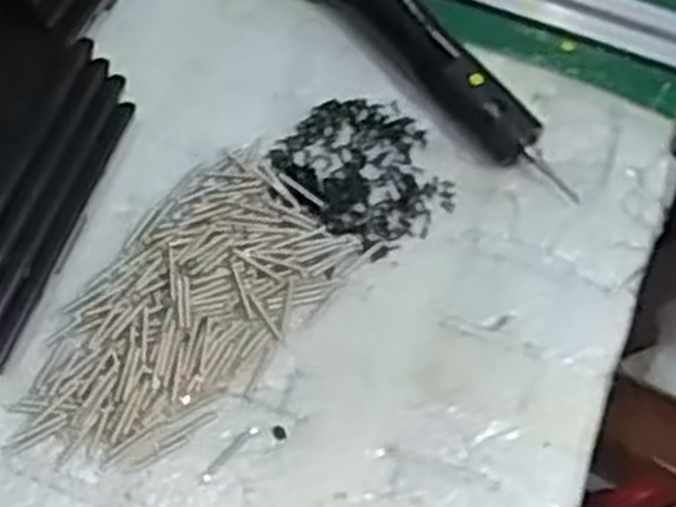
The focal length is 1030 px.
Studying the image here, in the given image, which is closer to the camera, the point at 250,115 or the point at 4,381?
the point at 4,381

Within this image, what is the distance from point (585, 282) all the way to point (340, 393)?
0.495 feet

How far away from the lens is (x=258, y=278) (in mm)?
563

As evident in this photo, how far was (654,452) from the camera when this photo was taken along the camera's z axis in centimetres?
118.4

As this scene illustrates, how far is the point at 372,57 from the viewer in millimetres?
634

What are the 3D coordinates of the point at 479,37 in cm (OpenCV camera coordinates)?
(8.9, -13.6, 65.5)

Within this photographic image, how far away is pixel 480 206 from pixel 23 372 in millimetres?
270

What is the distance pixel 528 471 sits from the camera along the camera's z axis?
532 millimetres

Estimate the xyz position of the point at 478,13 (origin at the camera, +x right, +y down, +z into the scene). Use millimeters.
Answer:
(89, -154, 666)

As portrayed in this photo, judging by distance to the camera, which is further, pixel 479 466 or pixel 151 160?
pixel 151 160

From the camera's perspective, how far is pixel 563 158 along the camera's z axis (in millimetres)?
603

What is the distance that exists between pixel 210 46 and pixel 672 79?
28.8 cm

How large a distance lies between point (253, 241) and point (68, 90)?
128 millimetres

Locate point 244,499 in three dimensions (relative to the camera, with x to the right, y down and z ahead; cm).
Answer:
(-4.8, 12.5, 52.2)

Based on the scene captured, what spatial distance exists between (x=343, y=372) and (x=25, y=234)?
0.597 ft

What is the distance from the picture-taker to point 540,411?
1.790ft

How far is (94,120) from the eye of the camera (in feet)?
1.82

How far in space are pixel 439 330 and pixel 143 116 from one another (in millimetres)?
218

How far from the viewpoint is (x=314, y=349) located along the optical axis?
0.56 m

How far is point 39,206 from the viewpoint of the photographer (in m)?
0.53

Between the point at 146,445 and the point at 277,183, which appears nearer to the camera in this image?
the point at 146,445
